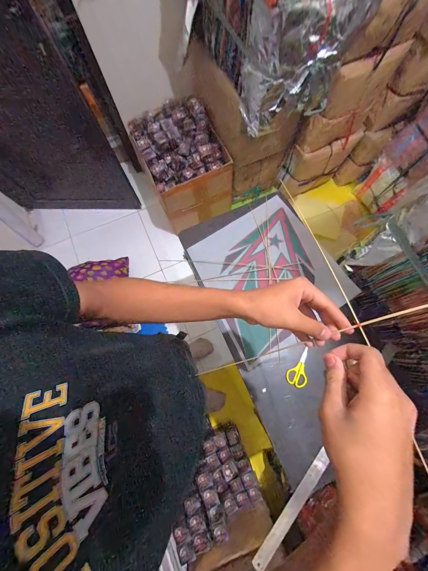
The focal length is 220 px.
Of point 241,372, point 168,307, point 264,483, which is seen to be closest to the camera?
point 168,307

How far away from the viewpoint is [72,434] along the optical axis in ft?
0.598

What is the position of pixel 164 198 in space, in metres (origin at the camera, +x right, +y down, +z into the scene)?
(-0.265, -0.462, 1.198)

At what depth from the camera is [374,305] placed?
724 mm

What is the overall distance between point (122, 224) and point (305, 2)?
57.49 inches

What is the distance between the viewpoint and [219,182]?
4.207 ft

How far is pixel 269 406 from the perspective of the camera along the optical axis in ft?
1.959

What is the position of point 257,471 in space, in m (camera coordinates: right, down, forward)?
(0.223, 0.946, 1.140)

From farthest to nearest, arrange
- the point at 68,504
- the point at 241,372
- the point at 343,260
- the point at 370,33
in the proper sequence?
the point at 370,33 > the point at 343,260 > the point at 241,372 > the point at 68,504

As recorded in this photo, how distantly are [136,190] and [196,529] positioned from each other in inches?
79.81

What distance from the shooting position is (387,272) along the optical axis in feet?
2.131

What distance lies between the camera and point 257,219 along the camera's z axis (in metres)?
0.748

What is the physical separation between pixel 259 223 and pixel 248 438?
1.136 meters

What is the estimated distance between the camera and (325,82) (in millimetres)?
858

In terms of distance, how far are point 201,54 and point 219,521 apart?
6.627 ft

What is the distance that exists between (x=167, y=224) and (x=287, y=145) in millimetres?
955

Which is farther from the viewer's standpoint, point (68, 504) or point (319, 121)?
point (319, 121)

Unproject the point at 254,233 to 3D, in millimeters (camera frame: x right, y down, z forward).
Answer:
(134, -172, 741)

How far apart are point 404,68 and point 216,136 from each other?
2.913ft

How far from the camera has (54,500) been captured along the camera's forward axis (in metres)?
0.162

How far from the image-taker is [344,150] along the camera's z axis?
1.374 meters

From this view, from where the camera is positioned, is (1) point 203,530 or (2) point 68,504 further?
(1) point 203,530

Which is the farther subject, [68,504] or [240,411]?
[240,411]
